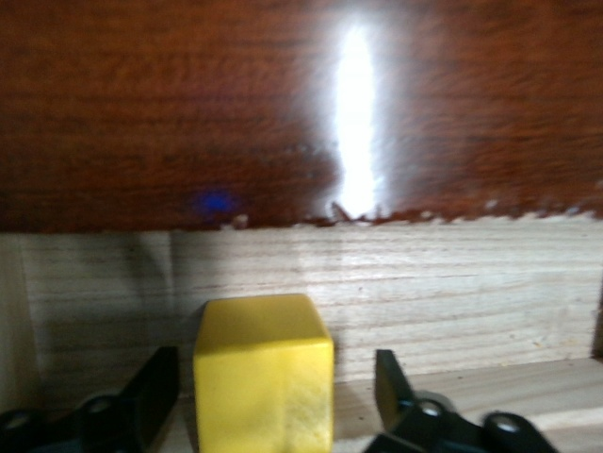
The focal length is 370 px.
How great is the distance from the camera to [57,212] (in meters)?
0.073

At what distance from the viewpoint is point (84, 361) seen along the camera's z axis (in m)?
0.163

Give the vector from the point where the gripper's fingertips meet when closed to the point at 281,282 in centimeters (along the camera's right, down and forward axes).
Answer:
(0.0, -3.4, 0.8)

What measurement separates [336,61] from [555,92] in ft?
0.181

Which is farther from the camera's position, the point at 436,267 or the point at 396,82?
the point at 436,267

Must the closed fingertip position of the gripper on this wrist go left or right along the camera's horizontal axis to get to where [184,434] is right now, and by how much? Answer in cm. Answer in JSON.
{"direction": "left", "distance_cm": 4.0}

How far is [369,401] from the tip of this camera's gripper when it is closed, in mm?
49

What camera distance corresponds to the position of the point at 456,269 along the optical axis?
0.187m

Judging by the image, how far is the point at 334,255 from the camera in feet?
0.572

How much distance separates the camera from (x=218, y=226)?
0.079 m

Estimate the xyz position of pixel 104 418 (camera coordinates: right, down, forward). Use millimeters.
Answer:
(-57, 54, 103)

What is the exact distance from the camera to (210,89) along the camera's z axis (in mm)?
75

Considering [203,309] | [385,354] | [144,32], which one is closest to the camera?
[144,32]

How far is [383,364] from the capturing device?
0.437 ft

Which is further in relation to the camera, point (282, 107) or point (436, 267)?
point (436, 267)

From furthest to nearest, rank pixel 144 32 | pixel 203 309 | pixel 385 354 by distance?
pixel 203 309 → pixel 385 354 → pixel 144 32

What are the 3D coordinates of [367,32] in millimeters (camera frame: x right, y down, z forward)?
(14, -42, 78)

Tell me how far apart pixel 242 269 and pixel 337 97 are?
0.107 metres

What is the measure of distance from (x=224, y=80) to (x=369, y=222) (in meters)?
0.044

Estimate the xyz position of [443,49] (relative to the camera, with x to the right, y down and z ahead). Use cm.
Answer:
(3.1, -4.0, 8.2)

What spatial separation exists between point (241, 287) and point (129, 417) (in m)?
0.070

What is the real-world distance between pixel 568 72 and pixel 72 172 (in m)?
0.115

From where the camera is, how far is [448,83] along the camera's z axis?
0.083 metres

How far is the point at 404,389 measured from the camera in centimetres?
11.8

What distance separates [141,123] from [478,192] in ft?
0.255

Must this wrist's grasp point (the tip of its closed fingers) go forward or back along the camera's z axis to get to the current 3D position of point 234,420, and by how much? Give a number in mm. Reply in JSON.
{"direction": "back", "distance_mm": 36}
